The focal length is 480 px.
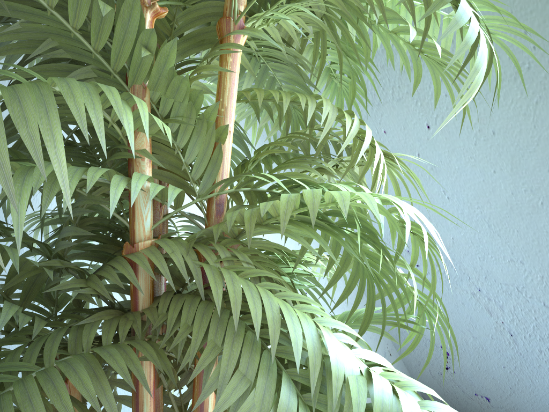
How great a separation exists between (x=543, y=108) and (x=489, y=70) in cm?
88

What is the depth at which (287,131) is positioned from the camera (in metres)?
0.70

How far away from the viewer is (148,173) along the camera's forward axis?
497mm

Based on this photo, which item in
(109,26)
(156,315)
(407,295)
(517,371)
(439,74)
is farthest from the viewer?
(517,371)

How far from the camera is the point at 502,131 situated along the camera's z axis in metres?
1.24

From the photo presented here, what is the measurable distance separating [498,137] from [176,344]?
1126 millimetres

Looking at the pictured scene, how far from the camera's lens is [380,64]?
1380mm

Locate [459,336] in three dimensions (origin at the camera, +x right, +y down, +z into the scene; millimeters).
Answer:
(745, 524, 1918)

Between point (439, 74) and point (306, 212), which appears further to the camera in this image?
point (439, 74)

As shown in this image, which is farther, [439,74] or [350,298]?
[350,298]

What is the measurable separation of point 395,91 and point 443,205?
0.41 m

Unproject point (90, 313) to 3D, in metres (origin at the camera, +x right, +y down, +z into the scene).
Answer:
(-0.19, 0.11, 0.50)

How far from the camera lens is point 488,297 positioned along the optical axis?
1663 millimetres

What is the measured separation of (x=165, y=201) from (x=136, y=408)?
0.22 m

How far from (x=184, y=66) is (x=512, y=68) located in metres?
1.09

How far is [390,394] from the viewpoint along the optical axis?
356 mm

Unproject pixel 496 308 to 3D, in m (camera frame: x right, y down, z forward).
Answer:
(0.78, 0.36, 1.67)

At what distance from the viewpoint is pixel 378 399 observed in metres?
0.35

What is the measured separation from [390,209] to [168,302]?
27 centimetres

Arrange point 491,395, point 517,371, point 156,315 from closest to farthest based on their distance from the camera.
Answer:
point 156,315 → point 517,371 → point 491,395

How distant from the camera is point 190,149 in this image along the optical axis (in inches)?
20.9

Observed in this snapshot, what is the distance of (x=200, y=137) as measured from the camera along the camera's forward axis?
52 cm

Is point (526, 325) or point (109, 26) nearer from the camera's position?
point (109, 26)
